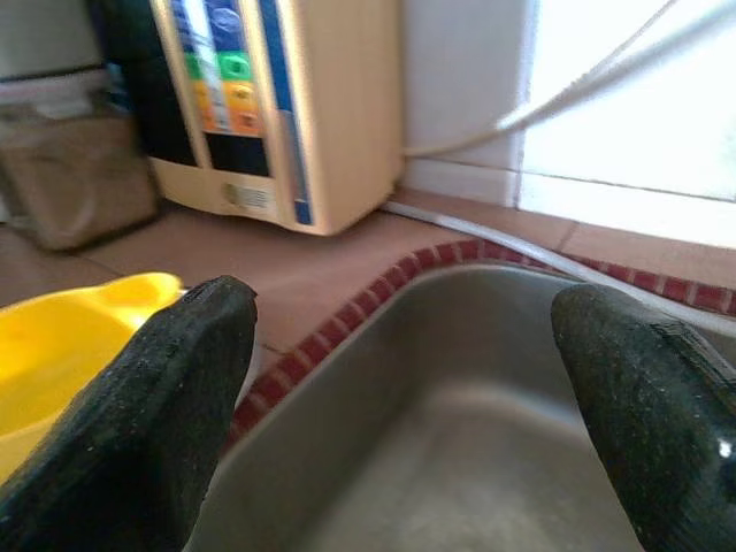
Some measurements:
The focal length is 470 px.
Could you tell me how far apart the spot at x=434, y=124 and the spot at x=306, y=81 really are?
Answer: Going straight from the spot at x=434, y=124 to the spot at x=306, y=81 covers 17.2 cm.
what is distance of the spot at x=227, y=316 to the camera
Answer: From the lens, the spot at x=227, y=316 is about 8.2 cm away.
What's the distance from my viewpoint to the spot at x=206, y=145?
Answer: Along the camera's viewing axis, the spot at x=206, y=145 is 38.4 cm out.
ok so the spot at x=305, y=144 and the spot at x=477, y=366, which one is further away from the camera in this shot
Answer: When the spot at x=305, y=144 and the spot at x=477, y=366 are compared by camera distance, the farther is the spot at x=477, y=366.
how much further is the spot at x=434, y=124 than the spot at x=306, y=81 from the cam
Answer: The distance from the camera to the spot at x=434, y=124 minus the distance to the spot at x=306, y=81 comes out to 13.4 cm.
